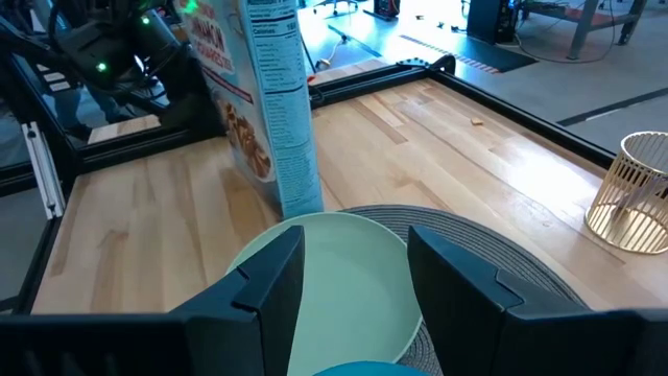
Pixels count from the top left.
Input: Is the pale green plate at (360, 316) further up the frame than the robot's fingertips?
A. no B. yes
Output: A
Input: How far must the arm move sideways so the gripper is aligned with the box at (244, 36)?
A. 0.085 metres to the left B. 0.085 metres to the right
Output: A
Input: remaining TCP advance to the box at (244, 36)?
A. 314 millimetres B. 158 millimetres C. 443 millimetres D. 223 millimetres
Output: D
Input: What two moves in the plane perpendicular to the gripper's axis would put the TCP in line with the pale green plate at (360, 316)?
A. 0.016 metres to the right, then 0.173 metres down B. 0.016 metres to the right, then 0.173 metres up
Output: A
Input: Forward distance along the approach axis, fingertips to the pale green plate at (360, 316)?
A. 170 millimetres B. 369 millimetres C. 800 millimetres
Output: A
